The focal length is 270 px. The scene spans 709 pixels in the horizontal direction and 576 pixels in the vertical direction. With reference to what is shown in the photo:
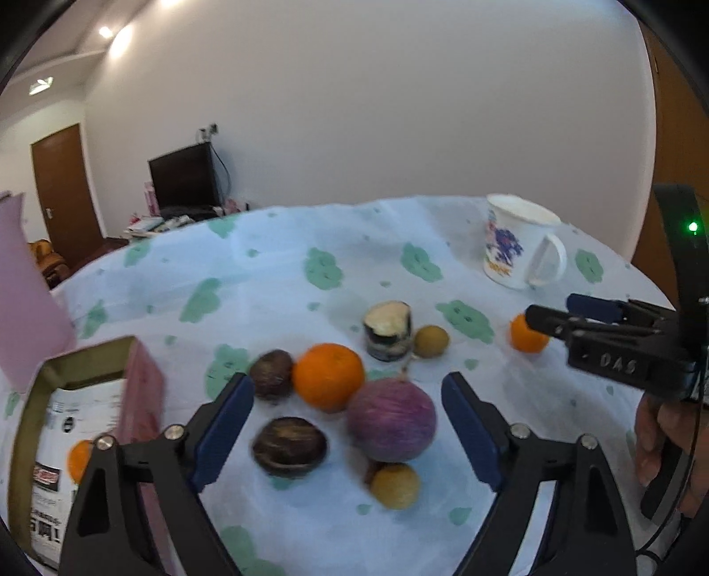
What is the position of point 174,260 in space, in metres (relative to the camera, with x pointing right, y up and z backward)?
(-0.218, 0.055, -0.289)

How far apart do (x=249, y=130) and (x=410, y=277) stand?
58.48 inches

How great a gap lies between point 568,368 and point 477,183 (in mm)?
1087

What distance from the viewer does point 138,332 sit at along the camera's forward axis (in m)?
0.236

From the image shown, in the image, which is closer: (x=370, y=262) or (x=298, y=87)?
(x=370, y=262)

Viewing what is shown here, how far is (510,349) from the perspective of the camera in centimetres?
21.0

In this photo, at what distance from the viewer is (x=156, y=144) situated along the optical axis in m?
1.517

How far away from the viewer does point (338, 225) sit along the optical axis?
335mm

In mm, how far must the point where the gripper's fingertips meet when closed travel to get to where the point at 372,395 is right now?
18

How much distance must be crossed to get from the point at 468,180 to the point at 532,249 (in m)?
0.972

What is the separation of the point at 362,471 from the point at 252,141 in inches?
64.39

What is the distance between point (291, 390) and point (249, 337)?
75 mm

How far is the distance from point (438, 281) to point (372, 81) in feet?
3.755

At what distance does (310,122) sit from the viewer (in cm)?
112.8

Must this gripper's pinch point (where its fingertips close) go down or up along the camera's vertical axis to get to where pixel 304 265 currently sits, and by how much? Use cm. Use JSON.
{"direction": "up", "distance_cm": 7.9}

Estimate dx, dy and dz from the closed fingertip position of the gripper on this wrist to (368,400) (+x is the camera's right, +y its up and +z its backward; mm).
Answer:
(11, -14, -1)

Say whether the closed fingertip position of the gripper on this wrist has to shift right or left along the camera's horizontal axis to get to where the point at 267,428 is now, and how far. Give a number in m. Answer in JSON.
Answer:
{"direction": "left", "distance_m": 0.046}

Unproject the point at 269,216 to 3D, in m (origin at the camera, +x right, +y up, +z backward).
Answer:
(-0.100, 0.111, -0.324)

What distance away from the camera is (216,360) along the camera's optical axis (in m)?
0.210

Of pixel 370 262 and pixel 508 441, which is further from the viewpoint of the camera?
pixel 370 262

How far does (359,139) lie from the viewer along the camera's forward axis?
1.102 meters

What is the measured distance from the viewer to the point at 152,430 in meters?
0.138

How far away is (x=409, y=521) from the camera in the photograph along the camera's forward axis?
0.110 meters

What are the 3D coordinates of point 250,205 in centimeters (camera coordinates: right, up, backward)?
(-60.6, 60.8, -153.5)

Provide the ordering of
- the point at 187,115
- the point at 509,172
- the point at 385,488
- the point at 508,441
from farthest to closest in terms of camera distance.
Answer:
the point at 187,115, the point at 509,172, the point at 385,488, the point at 508,441

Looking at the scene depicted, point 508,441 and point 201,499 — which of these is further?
point 201,499

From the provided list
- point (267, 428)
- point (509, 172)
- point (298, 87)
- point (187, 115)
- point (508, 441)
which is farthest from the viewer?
point (187, 115)
